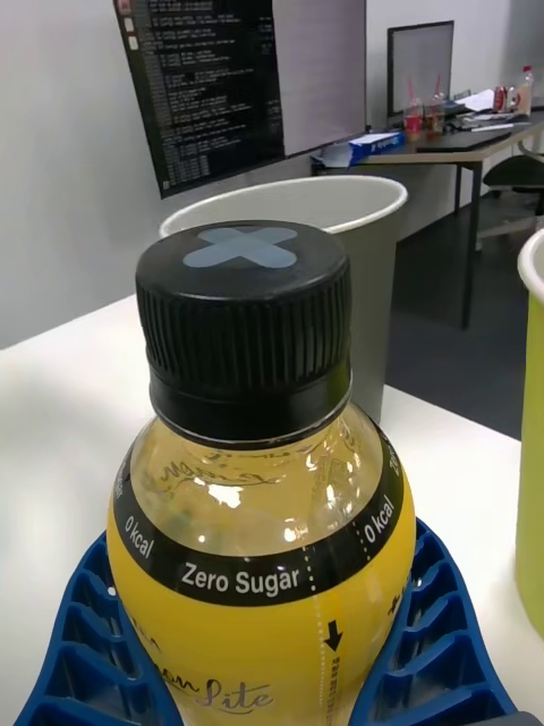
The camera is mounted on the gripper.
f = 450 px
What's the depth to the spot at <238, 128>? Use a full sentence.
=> From where the picture was taken, the spot at <238, 128> is about 157.0 cm away.
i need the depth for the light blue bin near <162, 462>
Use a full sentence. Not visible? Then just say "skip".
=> skip
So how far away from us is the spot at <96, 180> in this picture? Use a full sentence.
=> Seen from the camera, the spot at <96, 180> lies at a depth of 156.1 cm.
